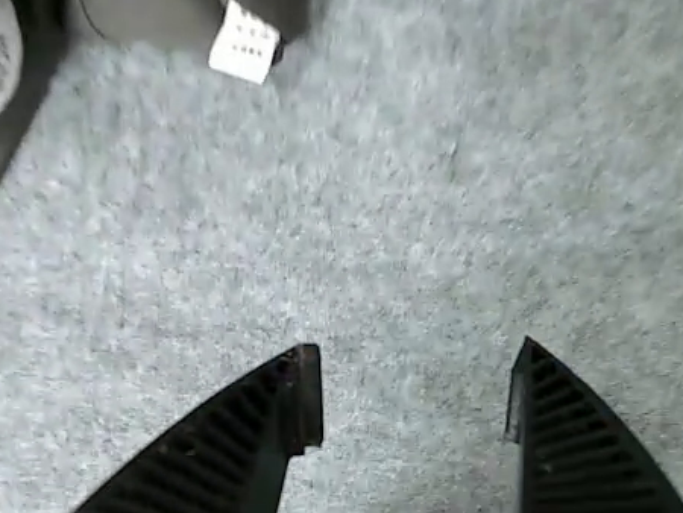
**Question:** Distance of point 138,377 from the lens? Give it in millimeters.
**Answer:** That's 229 mm.

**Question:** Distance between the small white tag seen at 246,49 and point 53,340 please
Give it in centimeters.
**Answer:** Around 12.4 cm.

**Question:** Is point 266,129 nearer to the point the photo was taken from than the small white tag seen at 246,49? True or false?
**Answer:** false

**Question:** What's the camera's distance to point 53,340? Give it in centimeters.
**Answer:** I'd estimate 22.2 cm.

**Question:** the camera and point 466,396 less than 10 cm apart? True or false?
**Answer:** false

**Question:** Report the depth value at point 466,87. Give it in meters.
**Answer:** Close to 0.176 m.

